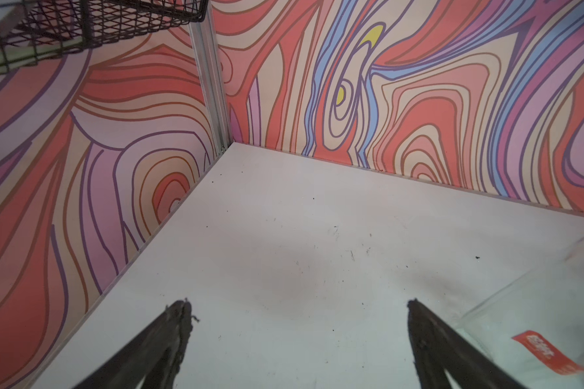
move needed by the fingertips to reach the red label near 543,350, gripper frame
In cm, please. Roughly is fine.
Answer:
right: 19 cm, down: 9 cm, forward: 3 cm
